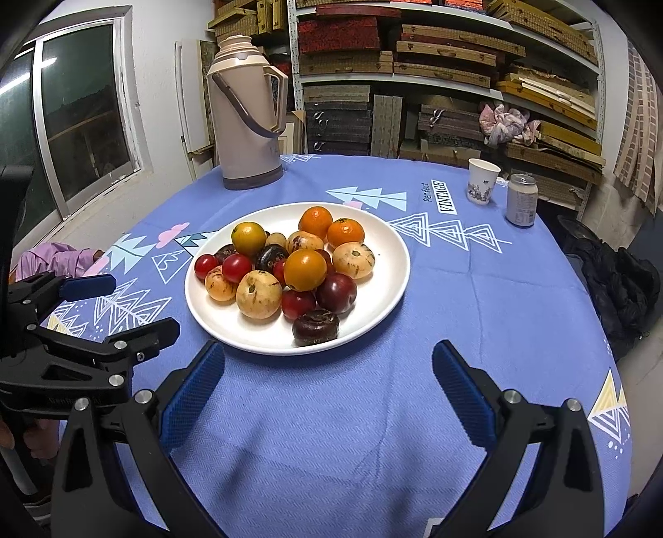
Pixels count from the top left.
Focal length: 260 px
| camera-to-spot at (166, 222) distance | 460 mm |
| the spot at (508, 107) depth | 907 mm |
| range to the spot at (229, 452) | 151 mm |
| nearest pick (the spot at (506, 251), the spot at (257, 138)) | the spot at (506, 251) |
